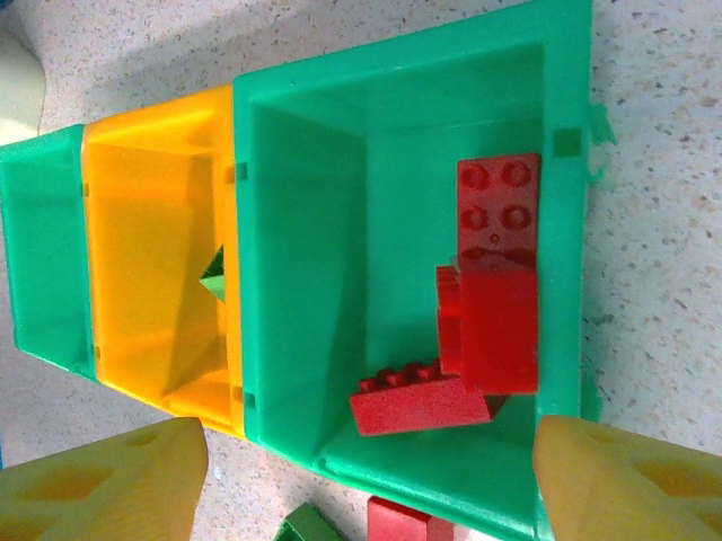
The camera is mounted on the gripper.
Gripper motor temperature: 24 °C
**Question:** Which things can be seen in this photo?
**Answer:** Green and orange-yellow plastic bins, red and green toy bricks, a speckled surface and two yellowish gripper fingers are in view.

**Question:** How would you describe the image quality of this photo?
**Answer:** The photo is bright and the main objects are easy to make out, though it looks a bit grainy.

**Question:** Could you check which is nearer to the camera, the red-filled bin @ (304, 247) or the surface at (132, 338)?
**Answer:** red-filled bin @ (304, 247)

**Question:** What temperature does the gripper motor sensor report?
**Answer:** The gripper motor sensor reports 24 °C.

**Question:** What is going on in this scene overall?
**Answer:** A gripper camera looks down at a row of open plastic bins on a pale speckled surface. Toy bricks are sorted into some of the bins, and a few more lie outside them. The two gripper fingers show at the lower corners of the view.

